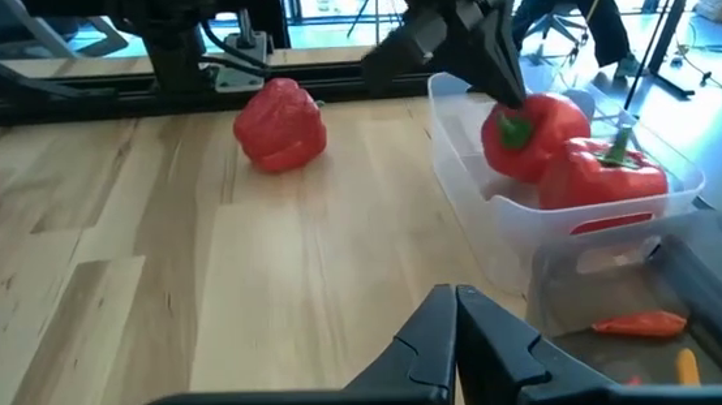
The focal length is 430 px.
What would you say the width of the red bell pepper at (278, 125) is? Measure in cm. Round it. 7 cm
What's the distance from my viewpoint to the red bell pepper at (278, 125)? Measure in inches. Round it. 14 in
